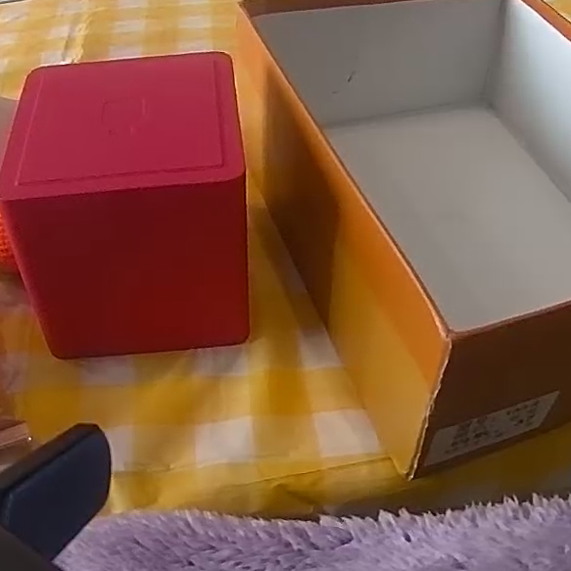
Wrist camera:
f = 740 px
Is the red box at pixel (123, 166) more likely than the orange box at pixel (515, 241) to fit entirely within the robot hand? Return JSON. Answer: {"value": "yes"}
Which of the orange box at pixel (515, 241) or the red box at pixel (123, 166) could be photographed in full against the smaller backdrop? Return JSON. Answer: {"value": "the red box"}
